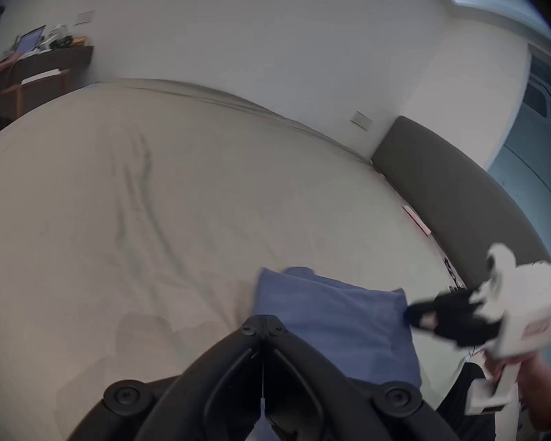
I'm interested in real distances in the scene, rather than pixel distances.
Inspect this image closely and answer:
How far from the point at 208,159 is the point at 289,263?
0.275 meters

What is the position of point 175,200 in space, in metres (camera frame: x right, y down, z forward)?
(-0.147, -0.032, 0.261)

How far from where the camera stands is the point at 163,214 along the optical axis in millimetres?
233

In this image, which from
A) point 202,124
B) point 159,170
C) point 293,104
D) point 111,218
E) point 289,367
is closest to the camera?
point 289,367

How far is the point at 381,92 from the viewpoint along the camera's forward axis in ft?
3.735

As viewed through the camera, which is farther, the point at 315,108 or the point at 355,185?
the point at 315,108

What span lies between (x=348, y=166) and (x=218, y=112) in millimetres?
651

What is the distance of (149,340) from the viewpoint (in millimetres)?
124

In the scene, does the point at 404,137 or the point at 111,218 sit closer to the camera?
the point at 111,218

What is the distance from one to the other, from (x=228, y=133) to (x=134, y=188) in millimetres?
390

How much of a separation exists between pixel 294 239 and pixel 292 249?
0.024 m

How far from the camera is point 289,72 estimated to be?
101.4 cm

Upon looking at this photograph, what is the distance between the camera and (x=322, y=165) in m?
0.702

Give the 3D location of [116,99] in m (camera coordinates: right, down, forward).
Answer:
(-0.583, -0.472, 0.471)

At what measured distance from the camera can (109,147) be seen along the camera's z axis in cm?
27.5

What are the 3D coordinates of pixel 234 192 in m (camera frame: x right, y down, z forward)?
(-0.072, -0.049, 0.337)

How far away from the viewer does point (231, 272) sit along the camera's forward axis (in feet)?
0.717

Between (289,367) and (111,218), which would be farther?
(111,218)

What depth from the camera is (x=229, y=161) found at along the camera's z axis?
417mm

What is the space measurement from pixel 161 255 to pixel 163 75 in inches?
51.29

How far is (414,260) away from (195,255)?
2.041 feet

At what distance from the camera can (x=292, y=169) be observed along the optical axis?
538 mm

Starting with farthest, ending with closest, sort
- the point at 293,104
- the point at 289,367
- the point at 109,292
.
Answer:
the point at 293,104 > the point at 109,292 > the point at 289,367
